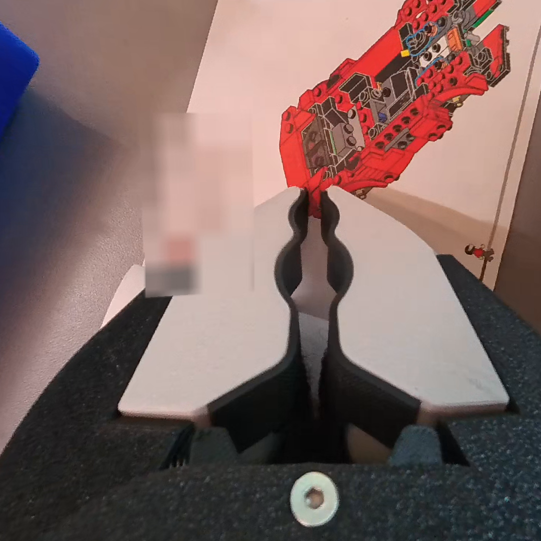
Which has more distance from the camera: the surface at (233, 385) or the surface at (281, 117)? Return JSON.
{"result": "surface at (281, 117)"}

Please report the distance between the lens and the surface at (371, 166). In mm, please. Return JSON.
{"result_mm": 143}

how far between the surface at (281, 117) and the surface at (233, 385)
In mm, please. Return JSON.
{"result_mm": 104}

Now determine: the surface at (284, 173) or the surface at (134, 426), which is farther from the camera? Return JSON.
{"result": "surface at (284, 173)"}

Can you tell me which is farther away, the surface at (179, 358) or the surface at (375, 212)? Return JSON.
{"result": "surface at (375, 212)"}

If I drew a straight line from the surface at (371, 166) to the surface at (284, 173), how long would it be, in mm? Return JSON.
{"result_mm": 32}

